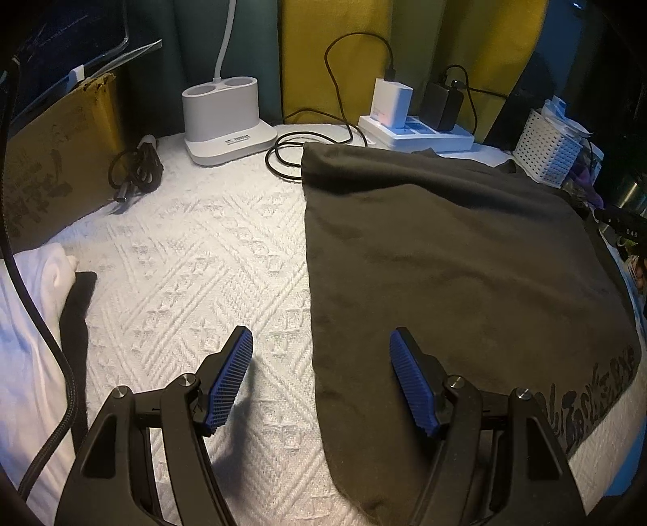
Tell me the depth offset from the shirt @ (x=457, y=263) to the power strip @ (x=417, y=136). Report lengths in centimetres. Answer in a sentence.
Along the optical axis, the power strip @ (x=417, y=136) lies beyond the shirt @ (x=457, y=263) by 10.3 cm.
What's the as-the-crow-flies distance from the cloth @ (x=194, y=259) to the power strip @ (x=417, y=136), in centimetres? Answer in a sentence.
The cloth @ (x=194, y=259) and the power strip @ (x=417, y=136) sit about 27.6 cm from each other.
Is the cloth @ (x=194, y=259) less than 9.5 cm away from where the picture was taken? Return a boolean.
false
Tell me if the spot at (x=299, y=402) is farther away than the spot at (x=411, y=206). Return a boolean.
false
